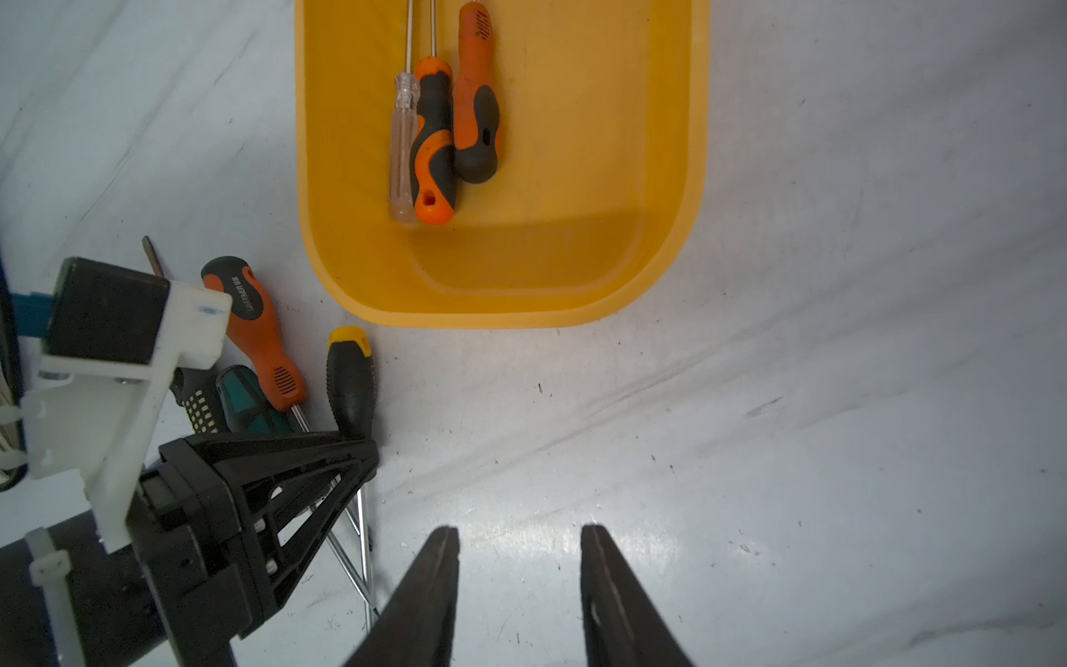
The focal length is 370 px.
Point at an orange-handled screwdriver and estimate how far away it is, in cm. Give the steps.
Pixel: (475, 128)
Edges: (453, 92), (495, 92)
Size in pixels = 495 - 453 = 42 px
Physical size ≈ 2.0 cm
Depth = focal length * physical size / size in pixels = 370 * 2.0 / 42 = 17.6 cm
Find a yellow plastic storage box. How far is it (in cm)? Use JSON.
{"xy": [564, 237], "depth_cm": 19.4}
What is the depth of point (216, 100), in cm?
26.7
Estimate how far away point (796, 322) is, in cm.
16.9
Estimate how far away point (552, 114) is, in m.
0.195
